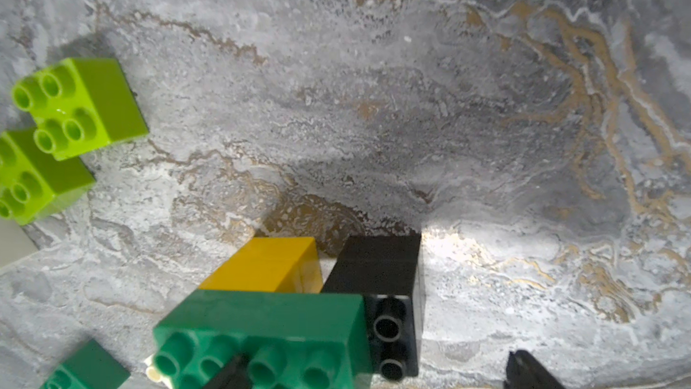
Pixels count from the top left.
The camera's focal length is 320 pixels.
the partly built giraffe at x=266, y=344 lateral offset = Left by 33 millimeters.
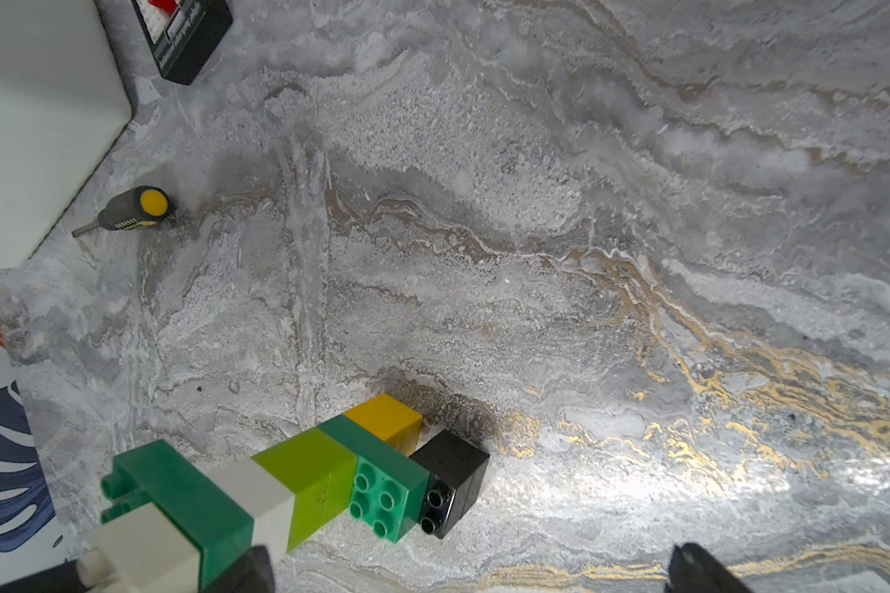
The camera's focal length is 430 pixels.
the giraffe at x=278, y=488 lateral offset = Left by 88 millimeters.
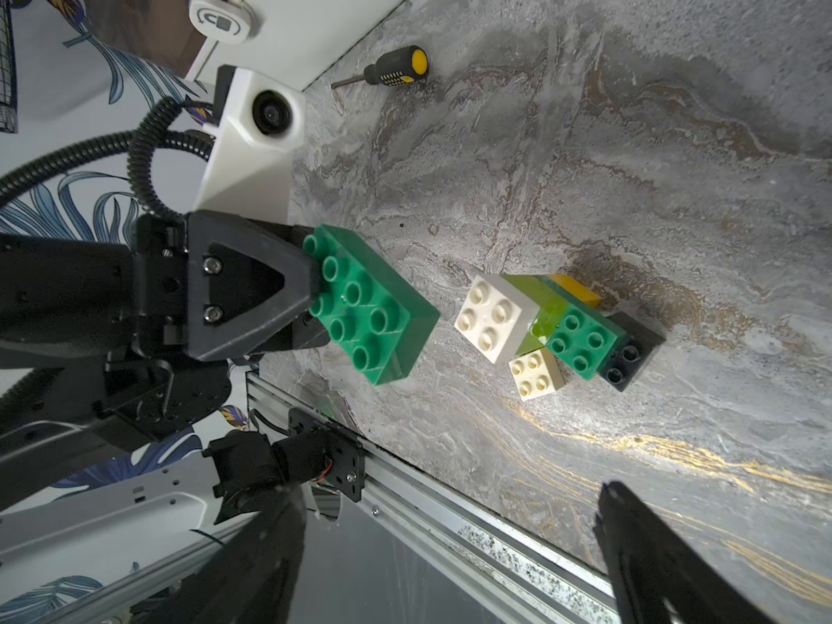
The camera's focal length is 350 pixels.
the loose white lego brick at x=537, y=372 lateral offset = Right by 60 millimeters.
